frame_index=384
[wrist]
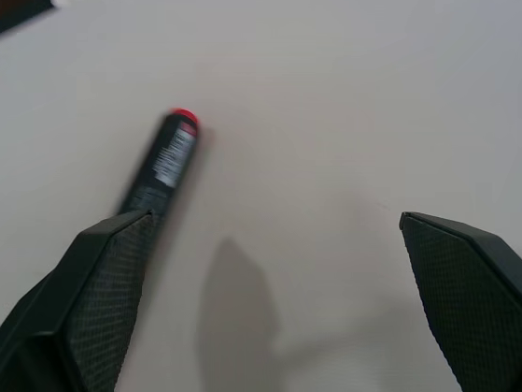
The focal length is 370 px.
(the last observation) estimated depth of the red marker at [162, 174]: 6.0 inches
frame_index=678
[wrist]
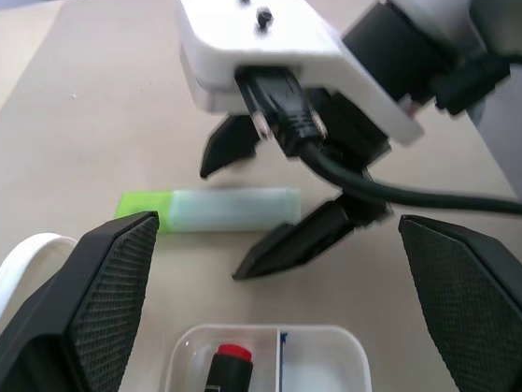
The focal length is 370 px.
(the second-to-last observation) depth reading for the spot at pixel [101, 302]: 2.6 inches
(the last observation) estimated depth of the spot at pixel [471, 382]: 2.7 inches
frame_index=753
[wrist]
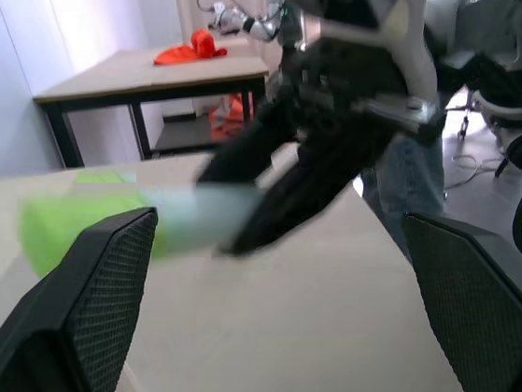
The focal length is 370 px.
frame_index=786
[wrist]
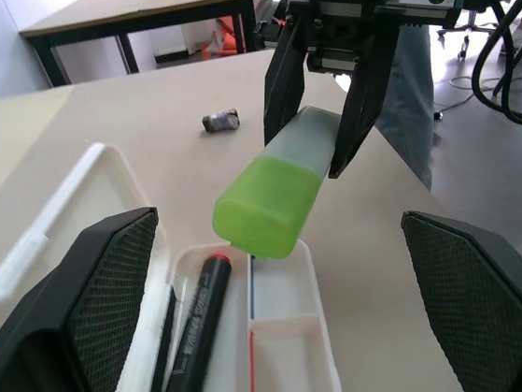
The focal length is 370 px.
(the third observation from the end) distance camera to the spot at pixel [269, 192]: 9.3 inches
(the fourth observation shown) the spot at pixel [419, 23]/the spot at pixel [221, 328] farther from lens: the spot at pixel [221, 328]
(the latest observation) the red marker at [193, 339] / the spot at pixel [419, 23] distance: 7.6 inches
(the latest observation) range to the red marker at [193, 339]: 7.7 inches
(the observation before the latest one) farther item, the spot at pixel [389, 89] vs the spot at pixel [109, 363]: the spot at pixel [389, 89]
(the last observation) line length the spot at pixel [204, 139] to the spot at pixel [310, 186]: 11.1 inches
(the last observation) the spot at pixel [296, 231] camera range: 5.2 inches
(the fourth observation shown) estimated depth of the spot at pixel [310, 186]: 5.7 inches
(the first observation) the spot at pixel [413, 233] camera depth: 3.8 inches
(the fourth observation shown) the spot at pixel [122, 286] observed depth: 3.0 inches
